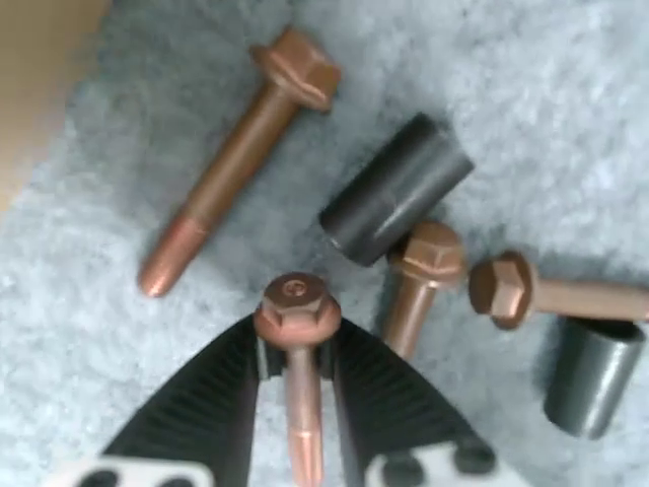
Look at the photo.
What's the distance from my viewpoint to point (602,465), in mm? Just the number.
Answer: 163
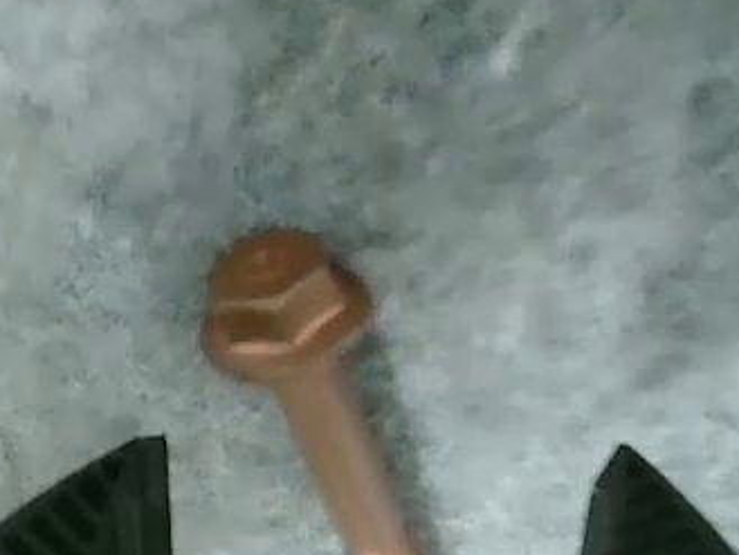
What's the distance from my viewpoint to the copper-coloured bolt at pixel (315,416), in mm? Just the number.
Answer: 129
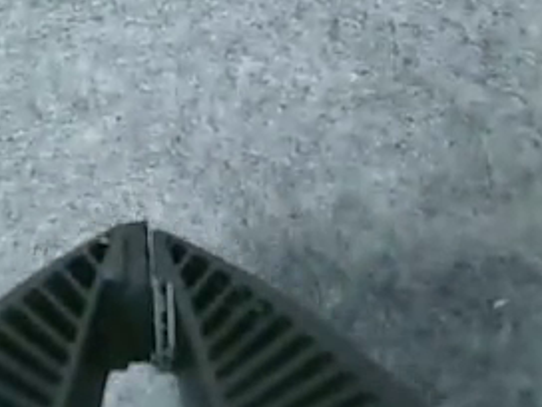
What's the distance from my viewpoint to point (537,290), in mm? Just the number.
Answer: 190
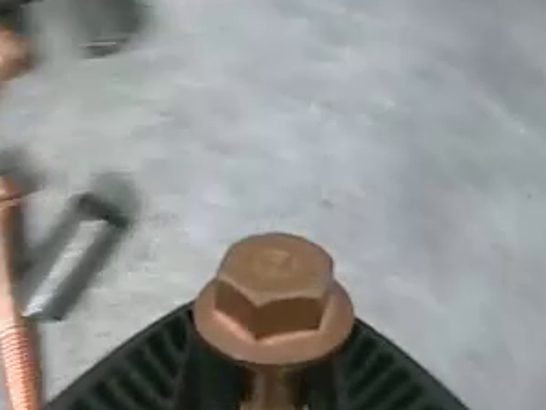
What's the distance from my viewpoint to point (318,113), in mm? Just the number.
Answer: 231
